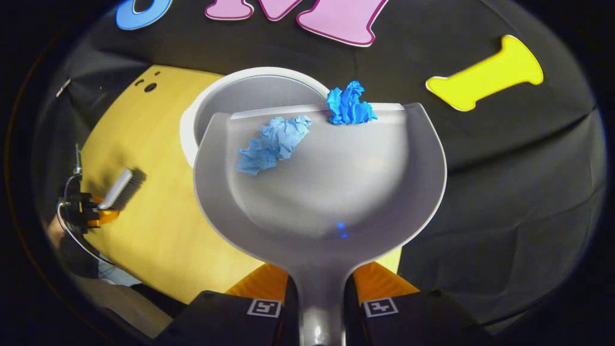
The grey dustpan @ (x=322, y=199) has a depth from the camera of 16.5 cm.
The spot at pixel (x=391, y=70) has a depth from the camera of 30.4 cm.
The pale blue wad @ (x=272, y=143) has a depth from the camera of 17.5 cm.
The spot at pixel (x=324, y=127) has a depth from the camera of 17.8 cm.
